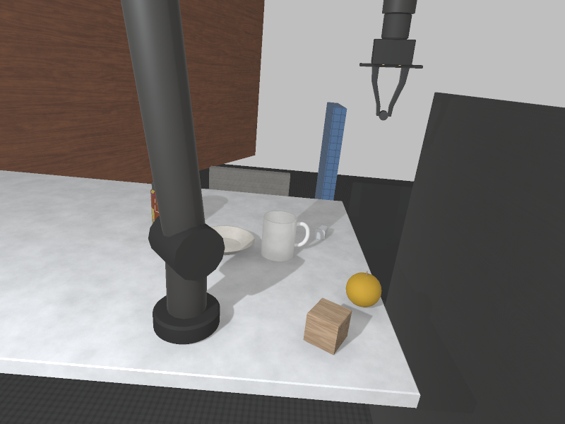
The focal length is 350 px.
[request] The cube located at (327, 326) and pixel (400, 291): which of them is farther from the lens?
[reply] pixel (400, 291)
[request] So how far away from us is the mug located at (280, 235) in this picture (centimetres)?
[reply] 82.2
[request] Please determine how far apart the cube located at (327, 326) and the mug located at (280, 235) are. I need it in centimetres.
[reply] 29.7
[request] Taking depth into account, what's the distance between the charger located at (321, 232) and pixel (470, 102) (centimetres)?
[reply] 52.4
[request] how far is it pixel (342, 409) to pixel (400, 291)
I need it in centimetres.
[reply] 63.9
